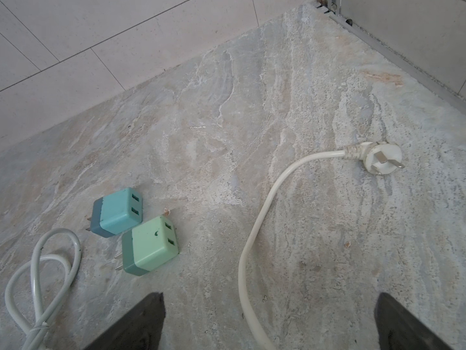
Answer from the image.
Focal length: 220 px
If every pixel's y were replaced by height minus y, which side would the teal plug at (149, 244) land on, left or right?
left

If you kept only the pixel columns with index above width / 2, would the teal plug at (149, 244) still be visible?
no

